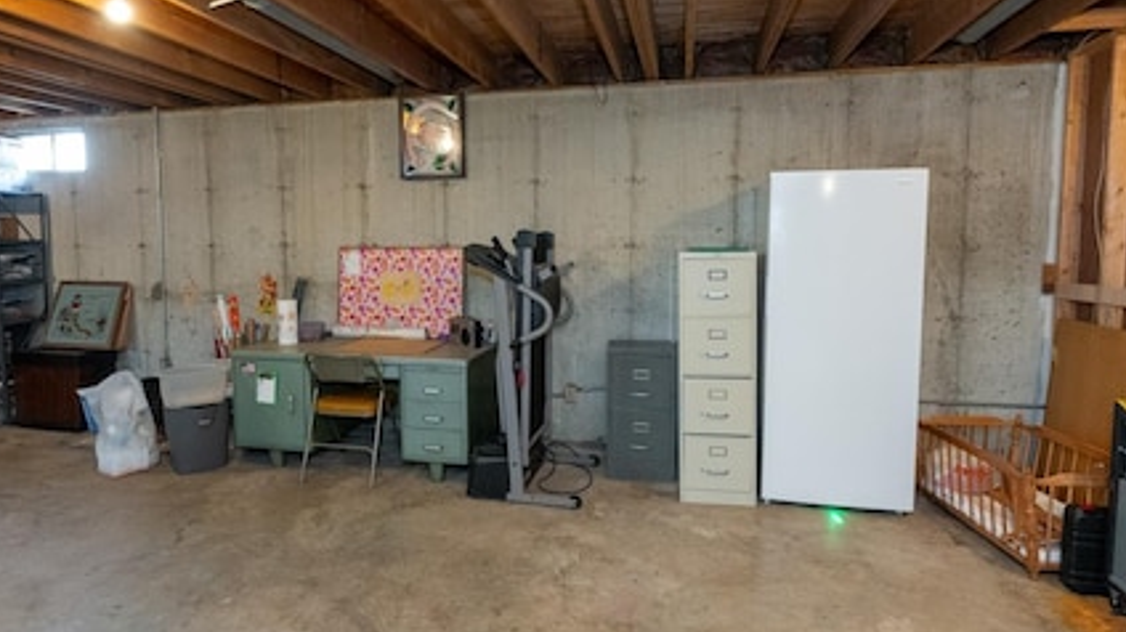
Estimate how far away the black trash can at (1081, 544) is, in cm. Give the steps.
Endpoints: (1088, 506), (1083, 595)
True size ≈ 35.4 cm
Size in pixels = √((1088 − 1083)² + (595 − 506)²) = 89 px
Focal length ≈ 680 px
Depth = focal length × true size / size in pixels = 680 × 35.4 / 89 = 270.5 cm
